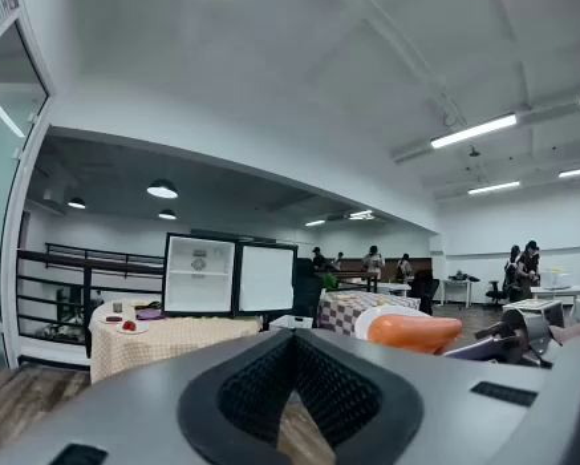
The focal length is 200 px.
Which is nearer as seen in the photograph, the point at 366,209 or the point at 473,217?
the point at 366,209

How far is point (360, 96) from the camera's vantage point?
2.414 metres

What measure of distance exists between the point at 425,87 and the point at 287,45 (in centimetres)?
181.2

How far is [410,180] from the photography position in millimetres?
3928

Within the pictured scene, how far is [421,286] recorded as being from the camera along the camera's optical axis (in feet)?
8.168

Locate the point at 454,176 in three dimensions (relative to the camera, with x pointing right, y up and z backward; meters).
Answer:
(3.802, 1.309, -3.754)

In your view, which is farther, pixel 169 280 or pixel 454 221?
pixel 454 221

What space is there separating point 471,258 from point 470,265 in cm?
16.9

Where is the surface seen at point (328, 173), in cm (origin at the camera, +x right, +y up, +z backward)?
(50.0, 77.3, -252.5)

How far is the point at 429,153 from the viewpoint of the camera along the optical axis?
308.5 cm

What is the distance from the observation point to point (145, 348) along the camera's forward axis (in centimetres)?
58.9

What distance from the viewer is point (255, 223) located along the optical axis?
552.8 centimetres

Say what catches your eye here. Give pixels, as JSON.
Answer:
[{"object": "carrot", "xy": [412, 328]}]

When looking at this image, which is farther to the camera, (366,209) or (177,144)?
(366,209)

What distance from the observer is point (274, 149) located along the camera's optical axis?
6.949 ft

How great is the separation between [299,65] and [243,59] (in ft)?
2.272

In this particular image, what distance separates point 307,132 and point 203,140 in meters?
1.332

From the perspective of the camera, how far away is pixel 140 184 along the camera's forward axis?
14.159 feet
